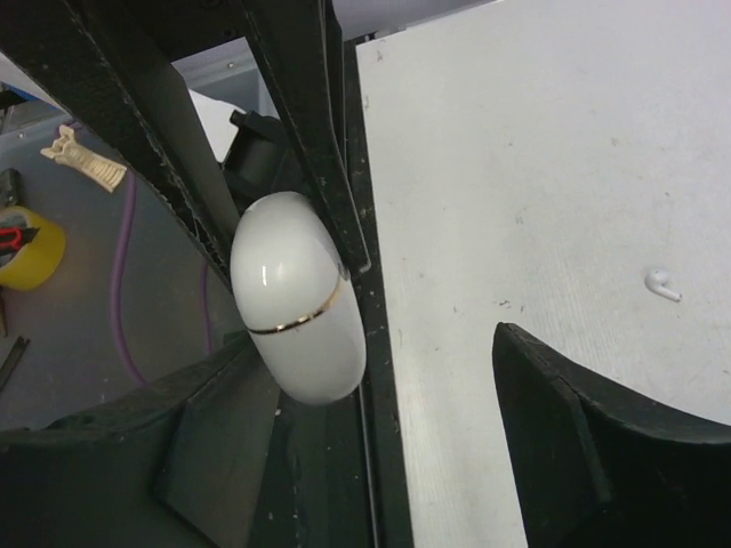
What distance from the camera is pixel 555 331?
0.413 m

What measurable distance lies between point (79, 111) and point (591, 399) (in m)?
0.111

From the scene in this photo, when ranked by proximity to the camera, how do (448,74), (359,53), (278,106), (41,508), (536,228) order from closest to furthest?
1. (41,508)
2. (278,106)
3. (536,228)
4. (448,74)
5. (359,53)

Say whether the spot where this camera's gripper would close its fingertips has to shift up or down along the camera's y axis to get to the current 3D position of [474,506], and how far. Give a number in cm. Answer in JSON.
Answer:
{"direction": "down", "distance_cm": 16.6}

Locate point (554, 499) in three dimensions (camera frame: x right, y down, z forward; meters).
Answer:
(0.036, 0.043, 0.092)

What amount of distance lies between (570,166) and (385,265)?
0.203 m

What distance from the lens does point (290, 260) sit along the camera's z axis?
0.102 m

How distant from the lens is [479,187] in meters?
0.487

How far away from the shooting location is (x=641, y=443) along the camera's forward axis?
0.060 m

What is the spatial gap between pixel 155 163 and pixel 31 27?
30 mm

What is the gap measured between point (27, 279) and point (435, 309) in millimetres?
497

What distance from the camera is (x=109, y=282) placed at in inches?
23.39

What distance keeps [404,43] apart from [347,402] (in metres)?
0.421

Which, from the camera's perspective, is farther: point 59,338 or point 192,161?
point 59,338

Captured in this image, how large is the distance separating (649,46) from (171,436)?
578 mm

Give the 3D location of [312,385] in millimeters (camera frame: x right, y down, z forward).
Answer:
(-11, 24, 108)

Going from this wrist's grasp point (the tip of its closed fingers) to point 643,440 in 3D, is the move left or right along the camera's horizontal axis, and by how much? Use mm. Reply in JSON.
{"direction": "right", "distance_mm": 28}

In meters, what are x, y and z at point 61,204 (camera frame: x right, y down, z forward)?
(-0.398, -0.091, 0.671)

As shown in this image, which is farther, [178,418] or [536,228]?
[536,228]

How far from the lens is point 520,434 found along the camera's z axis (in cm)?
11.6

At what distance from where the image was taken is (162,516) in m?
0.074

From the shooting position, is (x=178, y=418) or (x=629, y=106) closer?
(x=178, y=418)

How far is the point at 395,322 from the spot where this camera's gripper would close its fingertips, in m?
0.316

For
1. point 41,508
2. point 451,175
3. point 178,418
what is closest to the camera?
point 41,508

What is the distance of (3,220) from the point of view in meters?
0.619

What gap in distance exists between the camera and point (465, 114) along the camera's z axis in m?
0.525

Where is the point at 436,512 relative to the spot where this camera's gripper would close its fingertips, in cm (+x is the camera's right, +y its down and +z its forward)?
(5.1, 17.3, 24.4)
